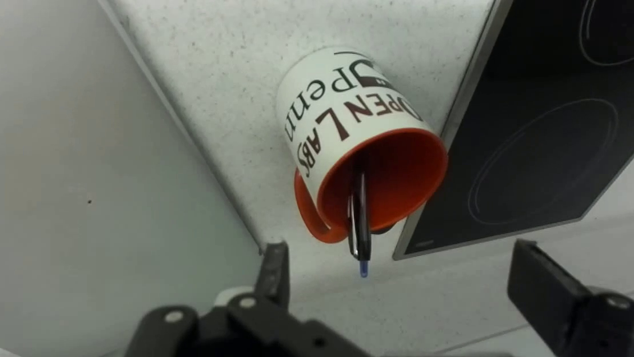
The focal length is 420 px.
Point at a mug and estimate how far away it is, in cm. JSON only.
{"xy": [343, 108], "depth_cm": 23.8}
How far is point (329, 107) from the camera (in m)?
0.244
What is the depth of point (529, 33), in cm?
32.2
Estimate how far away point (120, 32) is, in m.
0.220
